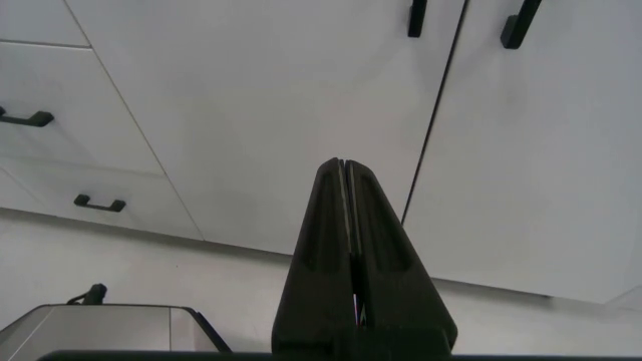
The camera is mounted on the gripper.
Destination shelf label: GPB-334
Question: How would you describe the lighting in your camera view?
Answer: Dim and greyish

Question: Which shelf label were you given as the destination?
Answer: The destination shelf label is GPB-334.

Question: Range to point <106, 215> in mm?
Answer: Along the camera's viewing axis, point <106, 215> is 680 mm out.

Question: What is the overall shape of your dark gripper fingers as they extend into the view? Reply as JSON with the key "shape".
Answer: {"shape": "tapered"}

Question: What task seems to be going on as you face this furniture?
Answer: Unclear; possibly approaching cabinets

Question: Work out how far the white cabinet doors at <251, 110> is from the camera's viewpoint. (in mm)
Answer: The range from the camera to the white cabinet doors at <251, 110> is 401 mm.

